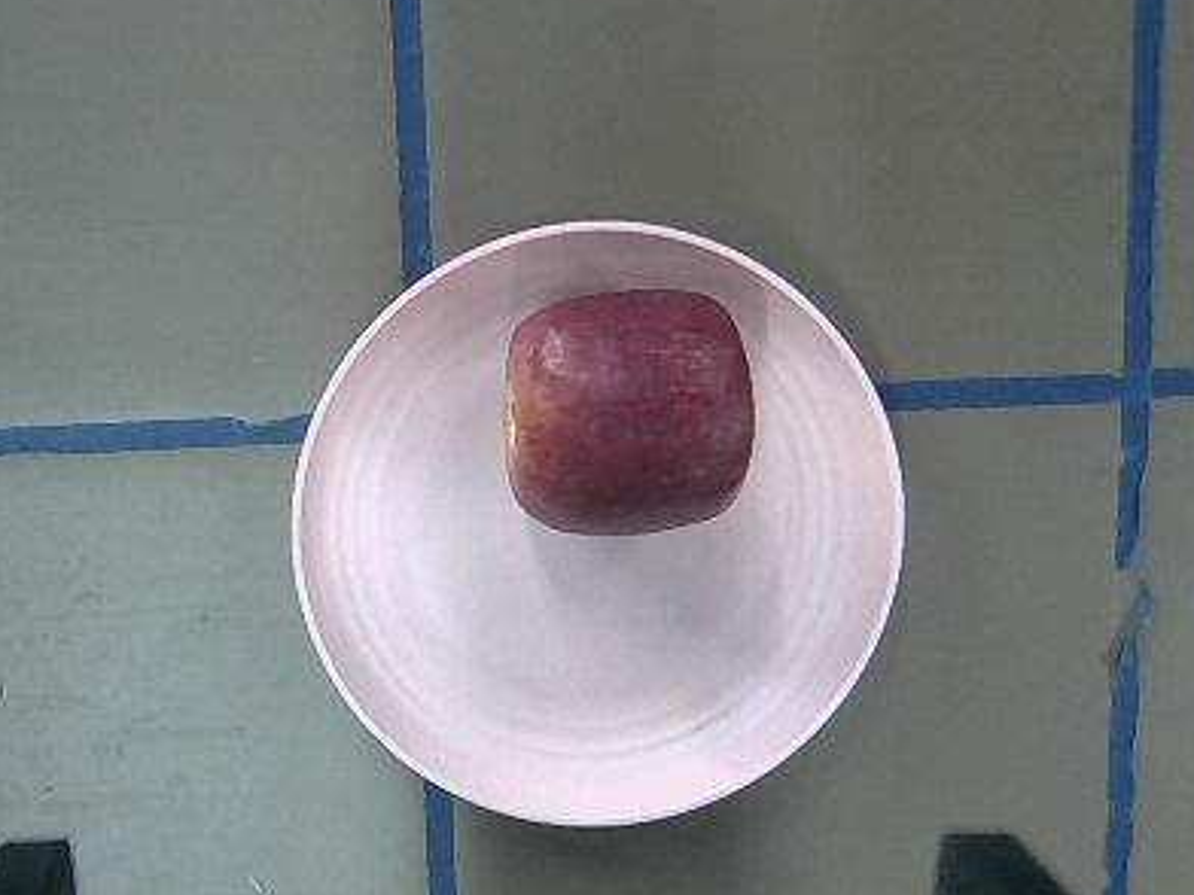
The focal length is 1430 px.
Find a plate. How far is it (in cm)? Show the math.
Location: (568, 680)
Edges: (293, 523), (903, 523)
Size in the image = 903 - 293 = 610 px
Physical size ≈ 19.6 cm
Distance from the camera = focal length × physical size / size in the image = 1430 × 19.6 / 610 = 45.9 cm
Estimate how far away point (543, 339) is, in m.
0.40
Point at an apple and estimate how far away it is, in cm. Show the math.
Location: (628, 421)
Edges: (507, 412), (753, 412)
Size in the image = 753 - 507 = 246 px
Physical size ≈ 6.9 cm
Distance from the camera = focal length × physical size / size in the image = 1430 × 6.9 / 246 = 40.1 cm
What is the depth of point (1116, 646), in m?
0.49
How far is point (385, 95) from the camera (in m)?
0.46
